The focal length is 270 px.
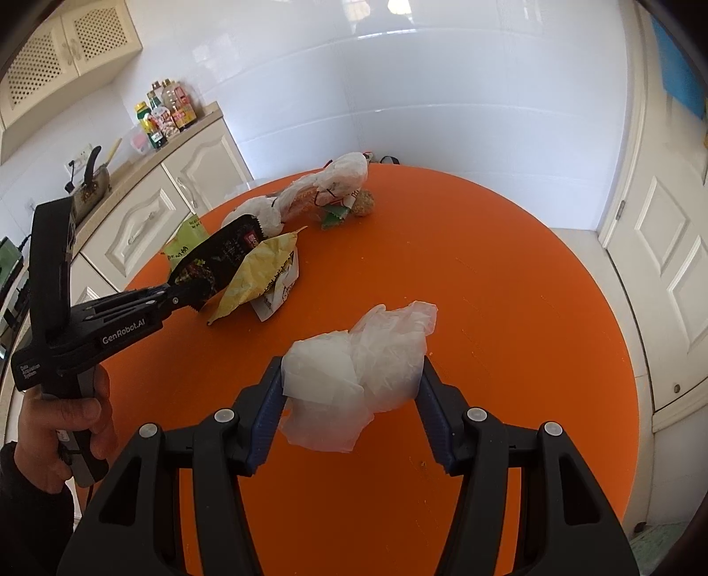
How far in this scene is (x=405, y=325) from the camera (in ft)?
0.36

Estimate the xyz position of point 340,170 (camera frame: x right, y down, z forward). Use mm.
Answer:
(-5, -86, 182)

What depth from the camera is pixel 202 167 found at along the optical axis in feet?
2.83

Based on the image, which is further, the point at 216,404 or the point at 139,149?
the point at 139,149

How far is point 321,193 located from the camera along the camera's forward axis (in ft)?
0.66

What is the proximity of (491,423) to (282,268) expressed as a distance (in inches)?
6.62

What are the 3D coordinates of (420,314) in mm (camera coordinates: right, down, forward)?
(32, 10, 115)

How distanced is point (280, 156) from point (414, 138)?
0.56 meters

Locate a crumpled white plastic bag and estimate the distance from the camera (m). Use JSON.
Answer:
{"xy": [367, 372], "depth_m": 0.102}

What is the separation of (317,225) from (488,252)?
151 millimetres

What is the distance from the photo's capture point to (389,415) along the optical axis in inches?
5.22

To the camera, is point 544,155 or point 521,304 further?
point 544,155

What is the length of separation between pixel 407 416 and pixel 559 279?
0.14 m

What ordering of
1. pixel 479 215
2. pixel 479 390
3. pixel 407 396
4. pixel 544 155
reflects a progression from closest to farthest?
pixel 407 396
pixel 479 390
pixel 479 215
pixel 544 155

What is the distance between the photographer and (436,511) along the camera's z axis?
94 millimetres

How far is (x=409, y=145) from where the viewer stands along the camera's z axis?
90.4 centimetres

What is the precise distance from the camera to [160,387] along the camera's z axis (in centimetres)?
18.2

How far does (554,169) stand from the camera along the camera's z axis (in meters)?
0.79
